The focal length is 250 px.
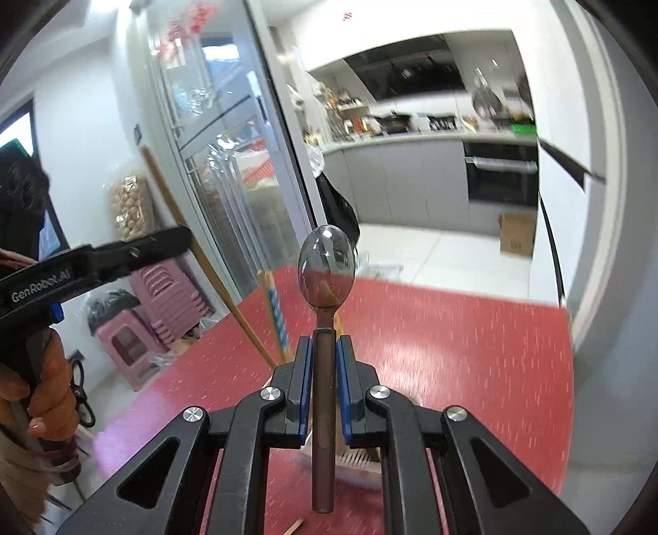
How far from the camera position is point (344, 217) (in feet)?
3.397

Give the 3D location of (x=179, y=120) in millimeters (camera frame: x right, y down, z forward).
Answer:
(-589, -662, 762)

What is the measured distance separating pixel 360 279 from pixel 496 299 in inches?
12.74

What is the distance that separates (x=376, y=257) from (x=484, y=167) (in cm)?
104.8

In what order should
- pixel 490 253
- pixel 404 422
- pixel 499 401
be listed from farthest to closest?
1. pixel 490 253
2. pixel 499 401
3. pixel 404 422

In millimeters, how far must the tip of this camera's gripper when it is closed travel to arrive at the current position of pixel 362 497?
242

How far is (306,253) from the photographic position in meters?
0.138

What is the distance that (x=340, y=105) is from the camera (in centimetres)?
205.0

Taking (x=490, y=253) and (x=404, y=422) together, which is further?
(x=490, y=253)

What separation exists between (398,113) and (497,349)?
2.053 meters

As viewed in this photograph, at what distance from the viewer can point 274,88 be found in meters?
0.453

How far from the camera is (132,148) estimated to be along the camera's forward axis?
1.034 m

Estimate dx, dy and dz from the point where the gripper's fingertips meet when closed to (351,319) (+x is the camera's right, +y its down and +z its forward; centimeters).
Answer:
(5.7, 4.0, 37.3)

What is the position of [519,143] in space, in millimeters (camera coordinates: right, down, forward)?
(1265, -884, 1073)

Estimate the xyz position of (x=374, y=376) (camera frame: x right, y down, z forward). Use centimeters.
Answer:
(2.0, 3.6, 9.0)

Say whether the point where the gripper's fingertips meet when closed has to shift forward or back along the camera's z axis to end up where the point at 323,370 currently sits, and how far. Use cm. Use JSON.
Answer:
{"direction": "back", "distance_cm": 2.3}

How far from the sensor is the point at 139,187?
1121mm

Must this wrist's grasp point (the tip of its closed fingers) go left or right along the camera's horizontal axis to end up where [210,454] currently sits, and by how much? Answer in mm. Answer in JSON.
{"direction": "left", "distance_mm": 35}

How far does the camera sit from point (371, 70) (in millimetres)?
1666

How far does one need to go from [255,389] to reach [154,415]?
0.244m

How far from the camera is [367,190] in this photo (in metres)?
2.142

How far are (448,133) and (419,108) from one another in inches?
24.88

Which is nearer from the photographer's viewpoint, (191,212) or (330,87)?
(191,212)

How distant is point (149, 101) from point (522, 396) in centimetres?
154.4

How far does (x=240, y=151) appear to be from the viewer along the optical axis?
68.3cm

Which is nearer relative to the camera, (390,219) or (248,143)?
(248,143)

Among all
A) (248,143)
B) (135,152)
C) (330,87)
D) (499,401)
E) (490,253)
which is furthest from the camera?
(330,87)
